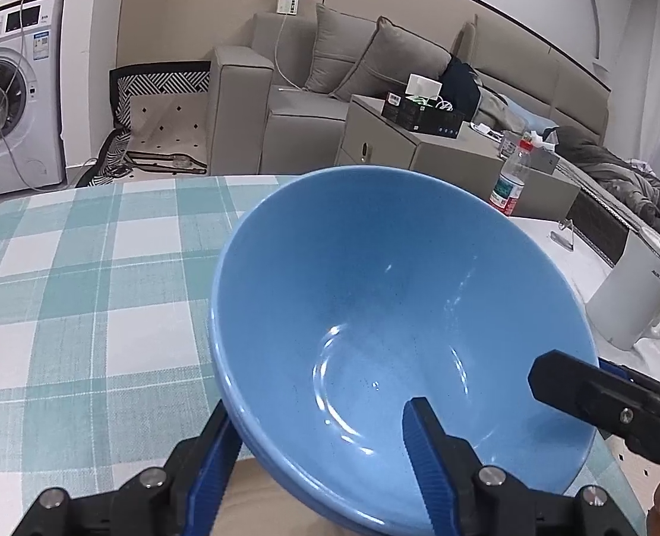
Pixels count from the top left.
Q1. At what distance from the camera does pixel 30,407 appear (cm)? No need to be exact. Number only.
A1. 19

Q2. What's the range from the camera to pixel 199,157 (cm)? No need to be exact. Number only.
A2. 160

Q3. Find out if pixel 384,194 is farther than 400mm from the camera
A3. No

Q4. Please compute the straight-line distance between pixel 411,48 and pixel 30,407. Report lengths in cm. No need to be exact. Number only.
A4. 165

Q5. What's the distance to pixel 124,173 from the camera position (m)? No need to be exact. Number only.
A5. 1.38

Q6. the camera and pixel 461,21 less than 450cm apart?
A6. Yes

